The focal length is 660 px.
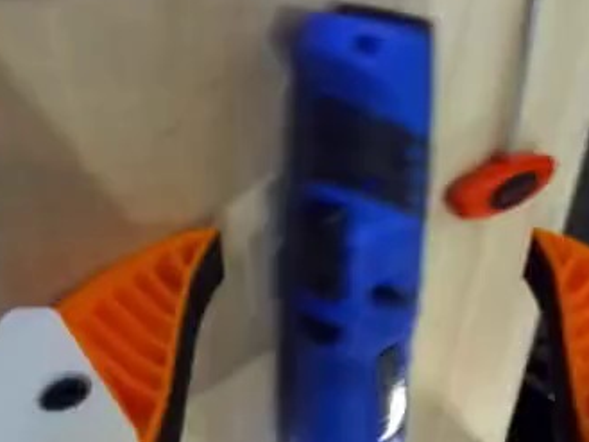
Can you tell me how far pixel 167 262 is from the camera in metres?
0.176

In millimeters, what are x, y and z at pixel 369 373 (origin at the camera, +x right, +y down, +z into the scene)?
(23, 46, 196)

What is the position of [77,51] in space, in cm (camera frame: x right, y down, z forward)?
(-4.8, -3.8, 15.2)

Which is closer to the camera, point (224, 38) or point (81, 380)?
point (81, 380)

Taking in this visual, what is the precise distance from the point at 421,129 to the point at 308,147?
0.033 metres

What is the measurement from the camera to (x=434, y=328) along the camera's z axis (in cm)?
32.4

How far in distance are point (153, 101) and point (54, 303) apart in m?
0.058

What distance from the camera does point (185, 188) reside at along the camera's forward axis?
0.188 metres

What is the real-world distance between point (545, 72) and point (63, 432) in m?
0.257

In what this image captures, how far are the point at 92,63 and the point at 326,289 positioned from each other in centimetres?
8.8

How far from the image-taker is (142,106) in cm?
16.8

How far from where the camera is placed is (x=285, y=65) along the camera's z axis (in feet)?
0.633

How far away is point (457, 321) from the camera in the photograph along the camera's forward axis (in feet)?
1.116

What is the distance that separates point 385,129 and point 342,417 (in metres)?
0.088

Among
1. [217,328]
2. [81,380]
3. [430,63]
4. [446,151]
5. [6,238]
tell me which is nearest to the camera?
[81,380]

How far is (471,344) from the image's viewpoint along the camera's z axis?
365 mm

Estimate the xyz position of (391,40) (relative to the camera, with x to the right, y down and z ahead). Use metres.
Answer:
(0.028, -0.051, 0.184)

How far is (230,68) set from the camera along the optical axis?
0.593ft

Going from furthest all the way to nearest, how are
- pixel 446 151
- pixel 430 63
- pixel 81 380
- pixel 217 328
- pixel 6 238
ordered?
pixel 446 151
pixel 217 328
pixel 430 63
pixel 6 238
pixel 81 380

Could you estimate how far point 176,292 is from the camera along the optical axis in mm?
168

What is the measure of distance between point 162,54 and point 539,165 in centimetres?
20.1

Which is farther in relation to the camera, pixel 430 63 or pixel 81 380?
pixel 430 63
